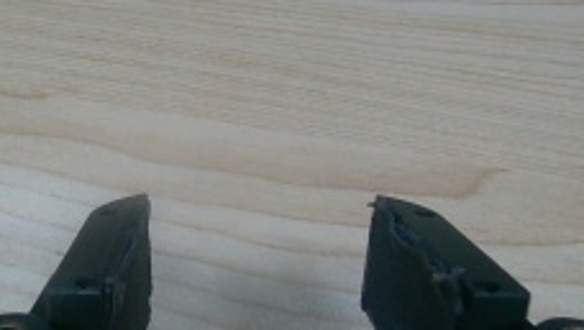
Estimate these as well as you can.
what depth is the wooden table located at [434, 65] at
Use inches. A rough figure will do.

8

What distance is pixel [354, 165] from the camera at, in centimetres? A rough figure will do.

17

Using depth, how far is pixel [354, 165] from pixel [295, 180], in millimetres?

19

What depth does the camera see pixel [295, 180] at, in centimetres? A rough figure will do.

16

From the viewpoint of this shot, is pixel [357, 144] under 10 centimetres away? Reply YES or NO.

NO

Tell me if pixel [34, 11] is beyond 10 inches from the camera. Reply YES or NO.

NO

